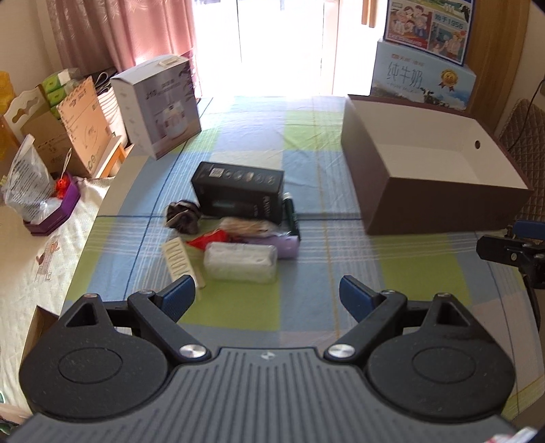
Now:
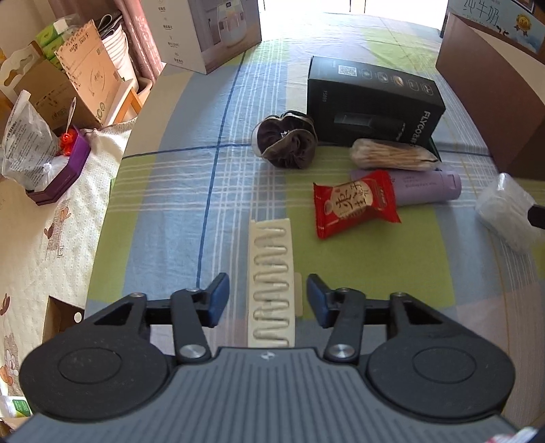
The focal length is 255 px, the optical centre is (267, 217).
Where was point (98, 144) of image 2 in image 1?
[87, 193]
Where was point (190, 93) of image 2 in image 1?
[143, 175]
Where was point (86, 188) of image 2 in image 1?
[73, 229]
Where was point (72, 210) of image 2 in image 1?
[60, 245]
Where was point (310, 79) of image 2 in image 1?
[191, 181]
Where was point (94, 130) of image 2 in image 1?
[84, 180]
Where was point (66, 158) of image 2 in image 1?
[60, 201]
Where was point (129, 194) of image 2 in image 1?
[97, 240]
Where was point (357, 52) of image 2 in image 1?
[271, 139]
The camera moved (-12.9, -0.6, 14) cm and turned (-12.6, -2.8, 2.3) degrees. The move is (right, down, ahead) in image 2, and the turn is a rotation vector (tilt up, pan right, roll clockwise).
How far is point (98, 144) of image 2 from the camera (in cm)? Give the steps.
Same point in image 1: (87, 193)
Lens distortion: too large to triangulate
Depth by eye: about 69.4 cm
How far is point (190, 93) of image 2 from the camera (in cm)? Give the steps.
Same point in image 1: (143, 175)
Lens distortion: too large to triangulate
Depth by eye: about 31.3 cm
